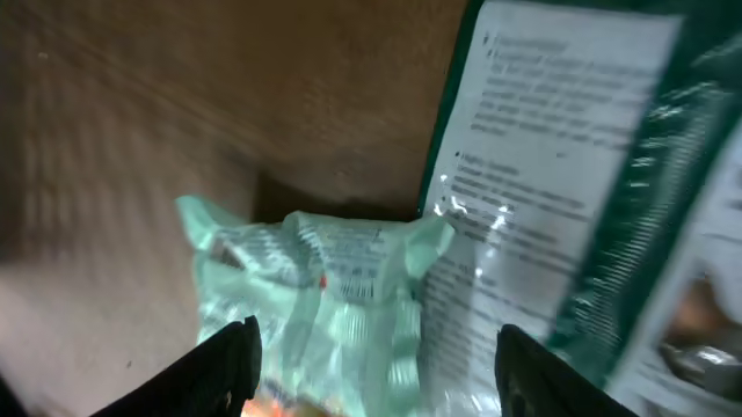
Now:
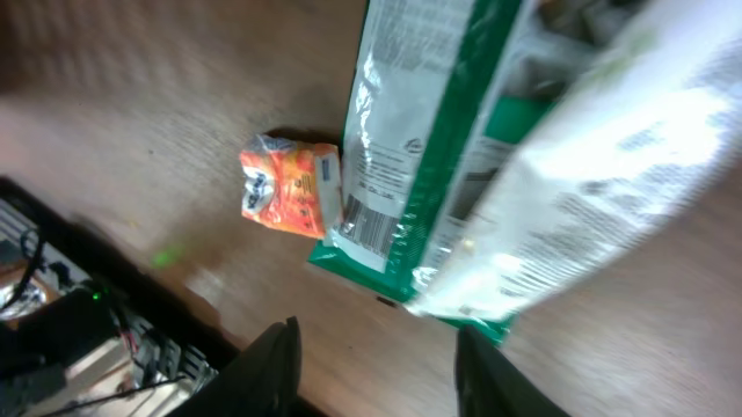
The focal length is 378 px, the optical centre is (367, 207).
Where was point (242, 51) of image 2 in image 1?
hidden
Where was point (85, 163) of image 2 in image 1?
[57, 356]
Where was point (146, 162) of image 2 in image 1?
[121, 373]
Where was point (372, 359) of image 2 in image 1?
out of view
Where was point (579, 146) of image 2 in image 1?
out of view
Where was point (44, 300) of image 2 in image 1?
out of view
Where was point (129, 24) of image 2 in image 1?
[127, 227]
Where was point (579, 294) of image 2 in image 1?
out of view
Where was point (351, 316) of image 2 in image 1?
out of view
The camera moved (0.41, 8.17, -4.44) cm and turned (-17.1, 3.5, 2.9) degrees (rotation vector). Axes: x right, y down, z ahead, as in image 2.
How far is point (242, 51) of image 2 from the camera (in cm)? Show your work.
Match in image 1: hidden, so can't triangulate
Depth ≈ 23.4 cm
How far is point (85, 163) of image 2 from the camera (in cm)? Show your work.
Match in image 1: (57, 356)
Lens distortion: small
Corrected for the turn = (57, 356) rotated by (17.1, -3.5, -2.9) degrees = (47, 256)
Parallax in y = 256 - 163 = 93 px
Pixels from centre = 256 - 207 = 49 px
Depth = (focal length * move down - pixels from centre * move ahead) / parallax = (378 * 8.17 - 49 * (-4.44)) / 93 = (3088.26 - (-217.56)) / 93 = 3305.82 / 93 = 35.5 cm
